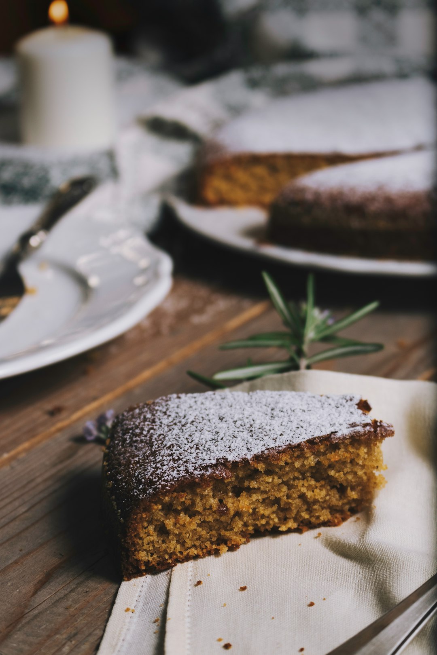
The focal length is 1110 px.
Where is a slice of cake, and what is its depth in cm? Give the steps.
Location: (234, 472)
Opposite edges: (105, 499), (392, 434)
Span in pixels = √((392 - 105)² + (499 - 434)²) = 294 px
True span ≈ 10.8 cm
Distance = focal length · true span / span in pixels = 1110 · 10.8 / 294 = 40.8 cm
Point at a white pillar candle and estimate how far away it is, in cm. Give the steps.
Location: (66, 87)
Opposite edges: (60, 25), (73, 148)
Span in pixels = √((73 - 60)² + (148 - 25)²) = 124 px
True span ≈ 7.6 cm
Distance = focal length · true span / span in pixels = 1110 · 7.6 / 124 = 68.0 cm
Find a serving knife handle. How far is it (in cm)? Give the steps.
Location: (51, 216)
Opposite edges: (8, 264), (88, 175)
Span in pixels = √((88 - 8)² + (264 - 175)²) = 120 px
True span ≈ 6.4 cm
Distance = focal length · true span / span in pixels = 1110 · 6.4 / 120 = 59.2 cm
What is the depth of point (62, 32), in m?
0.690
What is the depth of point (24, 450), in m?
0.465
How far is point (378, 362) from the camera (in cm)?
52.9
